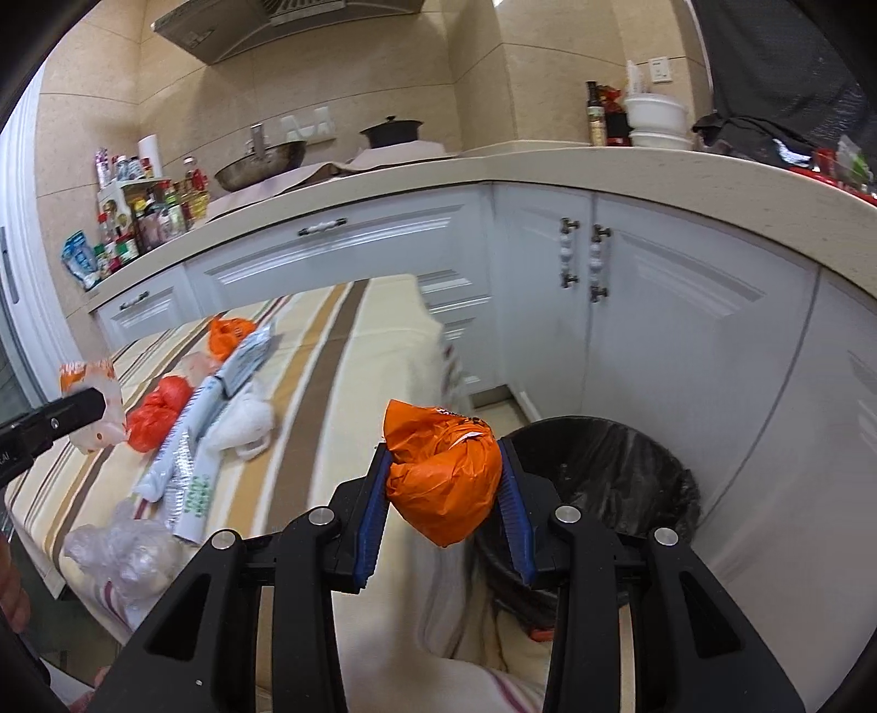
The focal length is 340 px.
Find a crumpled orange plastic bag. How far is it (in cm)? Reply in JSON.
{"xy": [444, 477], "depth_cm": 9.5}
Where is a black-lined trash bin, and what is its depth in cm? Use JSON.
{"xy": [614, 477], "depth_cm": 40.8}
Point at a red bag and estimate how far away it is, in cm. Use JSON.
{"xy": [158, 411], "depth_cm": 21.6}
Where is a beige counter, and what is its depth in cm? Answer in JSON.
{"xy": [547, 159], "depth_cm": 44.1}
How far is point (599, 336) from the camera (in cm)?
50.6
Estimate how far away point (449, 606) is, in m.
0.223
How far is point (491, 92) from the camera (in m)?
0.754
